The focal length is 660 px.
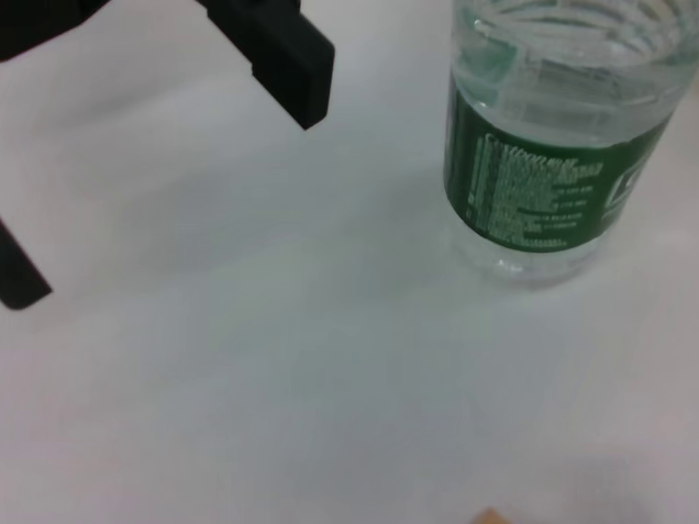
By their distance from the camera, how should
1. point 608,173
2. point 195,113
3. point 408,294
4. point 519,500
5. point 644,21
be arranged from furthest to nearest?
point 195,113, point 408,294, point 519,500, point 608,173, point 644,21

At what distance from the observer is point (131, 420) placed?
22.1cm

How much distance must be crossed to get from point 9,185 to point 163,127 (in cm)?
6.5

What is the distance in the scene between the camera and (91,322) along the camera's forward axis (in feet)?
0.79

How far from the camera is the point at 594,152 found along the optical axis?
16.1cm

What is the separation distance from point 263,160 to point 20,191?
0.10 m

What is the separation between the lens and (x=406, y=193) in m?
0.25

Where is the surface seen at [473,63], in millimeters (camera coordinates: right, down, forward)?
(29, -47, 159)

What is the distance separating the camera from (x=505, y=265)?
0.707 ft

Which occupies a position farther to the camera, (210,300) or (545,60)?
(210,300)

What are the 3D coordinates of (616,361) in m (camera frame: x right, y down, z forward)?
(0.086, 0.032, 0.216)

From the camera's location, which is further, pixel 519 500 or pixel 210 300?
pixel 210 300

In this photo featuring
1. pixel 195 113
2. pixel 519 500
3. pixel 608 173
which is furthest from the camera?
pixel 195 113

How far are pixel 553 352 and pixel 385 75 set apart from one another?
13.6 centimetres

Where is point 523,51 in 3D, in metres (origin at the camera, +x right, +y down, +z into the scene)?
(0.038, -0.047, 0.147)

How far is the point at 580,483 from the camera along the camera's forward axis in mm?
200

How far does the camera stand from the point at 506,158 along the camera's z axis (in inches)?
6.70

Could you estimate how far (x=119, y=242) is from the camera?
254 millimetres

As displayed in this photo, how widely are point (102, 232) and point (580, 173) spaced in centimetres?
17.7

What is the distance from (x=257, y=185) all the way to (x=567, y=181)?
0.423 feet

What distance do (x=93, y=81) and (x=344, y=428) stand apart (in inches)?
7.49

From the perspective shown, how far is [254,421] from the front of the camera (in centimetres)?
21.7

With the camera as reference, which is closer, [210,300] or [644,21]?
[644,21]
